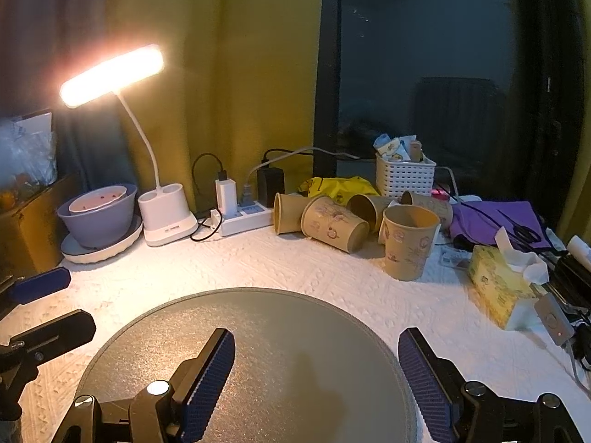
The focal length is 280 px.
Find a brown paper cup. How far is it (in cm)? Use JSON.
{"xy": [326, 222], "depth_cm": 40.6}
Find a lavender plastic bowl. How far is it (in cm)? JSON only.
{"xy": [96, 228], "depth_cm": 36.1}
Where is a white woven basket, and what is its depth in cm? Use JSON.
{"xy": [394, 178], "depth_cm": 47.8}
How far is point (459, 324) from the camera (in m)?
0.28
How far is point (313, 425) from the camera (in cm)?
19.1
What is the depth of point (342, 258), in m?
0.41
